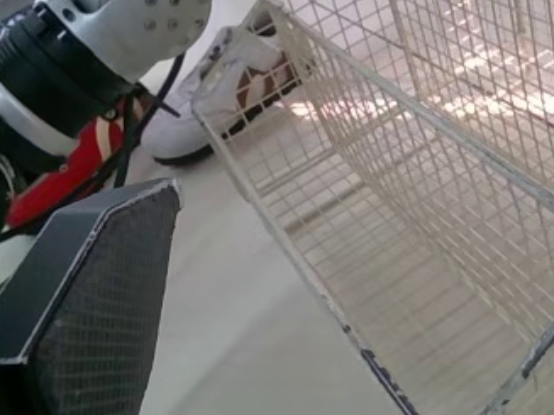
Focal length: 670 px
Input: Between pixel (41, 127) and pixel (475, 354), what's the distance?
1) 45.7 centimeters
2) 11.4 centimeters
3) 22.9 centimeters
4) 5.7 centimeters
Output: 3
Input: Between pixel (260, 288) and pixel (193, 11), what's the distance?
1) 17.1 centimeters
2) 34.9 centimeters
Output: 1
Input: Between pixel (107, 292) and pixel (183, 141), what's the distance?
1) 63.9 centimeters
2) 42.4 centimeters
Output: 2
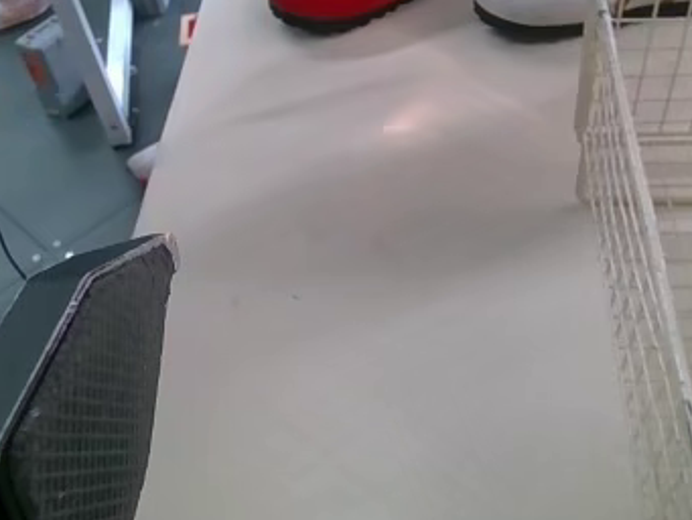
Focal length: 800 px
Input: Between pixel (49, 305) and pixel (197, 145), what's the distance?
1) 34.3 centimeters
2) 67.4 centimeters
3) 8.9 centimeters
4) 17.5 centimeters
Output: 1
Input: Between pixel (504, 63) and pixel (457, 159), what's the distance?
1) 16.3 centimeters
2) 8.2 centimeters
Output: 2
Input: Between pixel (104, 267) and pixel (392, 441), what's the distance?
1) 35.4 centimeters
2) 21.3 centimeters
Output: 2
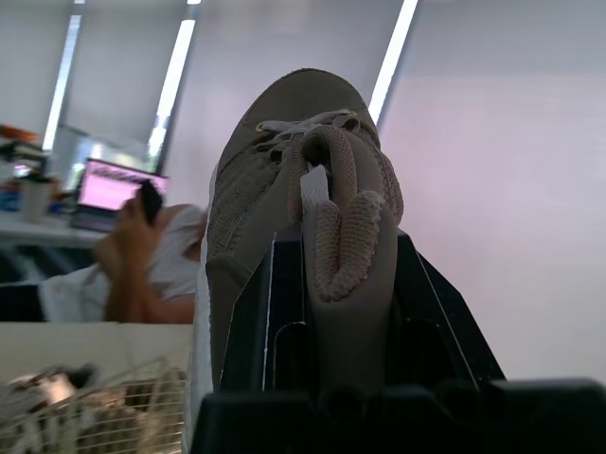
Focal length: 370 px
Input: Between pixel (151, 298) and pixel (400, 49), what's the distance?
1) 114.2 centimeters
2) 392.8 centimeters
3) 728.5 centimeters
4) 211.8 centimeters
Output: 1
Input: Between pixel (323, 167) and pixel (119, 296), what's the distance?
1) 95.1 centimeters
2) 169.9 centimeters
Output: 1
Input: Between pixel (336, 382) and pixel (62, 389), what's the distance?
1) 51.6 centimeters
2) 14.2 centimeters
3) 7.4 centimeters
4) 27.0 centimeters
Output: 1
